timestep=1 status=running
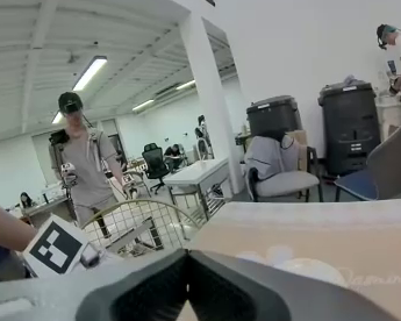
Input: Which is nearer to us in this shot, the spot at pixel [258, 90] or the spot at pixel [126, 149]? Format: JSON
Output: {"result": "spot at pixel [258, 90]"}
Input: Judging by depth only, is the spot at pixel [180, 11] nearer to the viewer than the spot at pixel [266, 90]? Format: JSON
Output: {"result": true}
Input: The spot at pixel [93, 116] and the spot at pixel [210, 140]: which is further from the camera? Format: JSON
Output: {"result": "spot at pixel [93, 116]"}
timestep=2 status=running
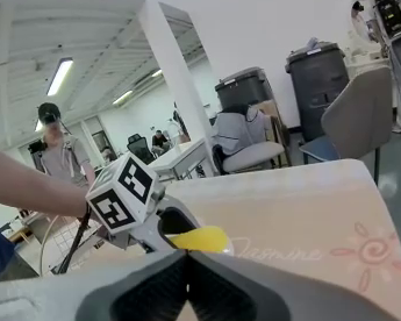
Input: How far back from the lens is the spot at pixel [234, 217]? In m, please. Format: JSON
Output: {"result_m": 0.37}
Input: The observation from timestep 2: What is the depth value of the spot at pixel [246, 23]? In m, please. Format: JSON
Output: {"result_m": 2.07}
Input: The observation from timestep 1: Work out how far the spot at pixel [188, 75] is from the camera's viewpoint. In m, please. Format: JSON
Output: {"result_m": 4.70}
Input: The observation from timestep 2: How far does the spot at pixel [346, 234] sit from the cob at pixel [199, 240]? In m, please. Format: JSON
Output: {"result_m": 0.23}
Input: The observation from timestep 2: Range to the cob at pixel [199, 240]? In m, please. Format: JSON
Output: {"result_m": 0.26}
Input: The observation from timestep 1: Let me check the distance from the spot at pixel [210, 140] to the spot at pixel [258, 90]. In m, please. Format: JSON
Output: {"result_m": 1.18}
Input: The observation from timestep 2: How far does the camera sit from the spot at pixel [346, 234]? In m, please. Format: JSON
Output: {"result_m": 0.22}
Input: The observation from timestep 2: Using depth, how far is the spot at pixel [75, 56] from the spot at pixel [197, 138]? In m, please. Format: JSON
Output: {"result_m": 2.58}
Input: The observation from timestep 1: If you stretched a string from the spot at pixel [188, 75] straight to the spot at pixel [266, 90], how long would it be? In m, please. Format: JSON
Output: {"result_m": 2.93}
